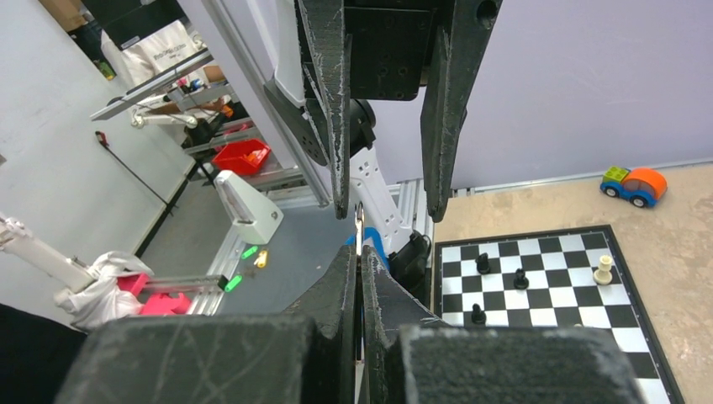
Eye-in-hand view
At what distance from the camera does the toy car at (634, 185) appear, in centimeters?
The range from the camera to the toy car at (634, 185) is 66.8 cm.
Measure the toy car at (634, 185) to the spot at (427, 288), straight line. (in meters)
Measured point to point, the toy car at (634, 185) and the spot at (427, 288) are 0.427 m apart.
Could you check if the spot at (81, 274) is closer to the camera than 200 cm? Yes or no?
Yes.
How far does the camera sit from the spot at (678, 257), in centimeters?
The spot at (678, 257) has a depth from the camera of 58.9 cm.
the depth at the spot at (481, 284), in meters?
The distance from the camera to the spot at (481, 284) is 0.655 m.
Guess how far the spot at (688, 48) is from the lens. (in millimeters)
The estimated depth of the spot at (688, 48) from the camera is 612 mm.
